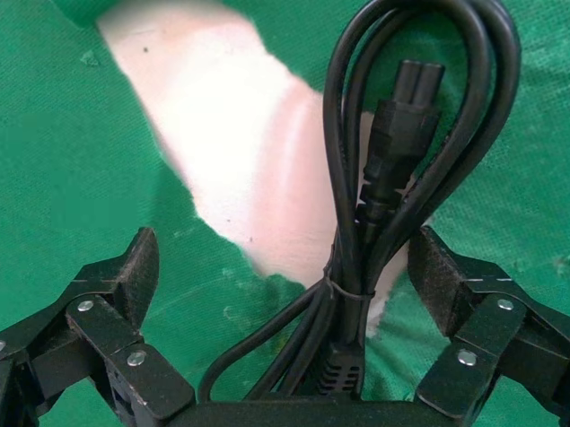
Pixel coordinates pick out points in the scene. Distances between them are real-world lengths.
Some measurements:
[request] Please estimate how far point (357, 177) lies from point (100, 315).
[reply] Roughly 0.097 metres.
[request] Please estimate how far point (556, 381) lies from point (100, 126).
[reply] Roughly 0.195 metres.
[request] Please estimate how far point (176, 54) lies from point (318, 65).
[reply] Roughly 0.060 metres.
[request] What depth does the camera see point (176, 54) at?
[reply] Roughly 0.164 metres.
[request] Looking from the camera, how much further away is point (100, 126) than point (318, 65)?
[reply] Roughly 0.026 metres.
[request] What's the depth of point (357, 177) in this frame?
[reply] Roughly 0.145 metres.
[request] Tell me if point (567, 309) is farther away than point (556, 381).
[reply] Yes.
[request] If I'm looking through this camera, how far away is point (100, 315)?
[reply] Roughly 0.097 metres.
